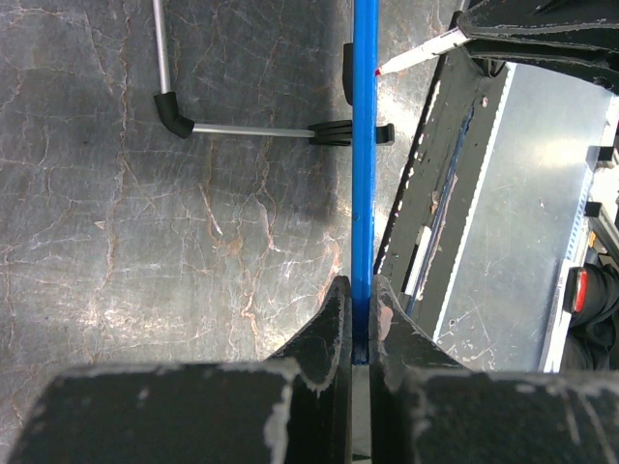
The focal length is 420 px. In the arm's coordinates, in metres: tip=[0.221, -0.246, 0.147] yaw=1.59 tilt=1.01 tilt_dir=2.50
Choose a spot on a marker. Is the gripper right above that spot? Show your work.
Marker: pixel (453, 38)
Going straight down, the gripper lands at: (198, 240)
Error right in the picture: about 0.109 m
Error up in the picture: about 0.114 m
Picture right, in the arm's axes = (cos(yaw), sin(yaw)) = (cos(1.59), sin(1.59)) = (-0.019, 1.000)
Picture up, in the arm's axes = (-sin(yaw), cos(yaw)) = (-1.000, -0.019)
Move = error right * picture right + error up * picture up = 0.109 * (-0.019, 1.000) + 0.114 * (-1.000, -0.019) = (-0.116, 0.107) m
Target = tip + move = (0.221, -0.246) + (-0.116, 0.107) = (0.105, -0.139) m
Length of the move = sqrt((-0.116)^2 + 0.107^2) = 0.158 m
Lined up (within 0.02 m)? 0.158 >= 0.02, so no
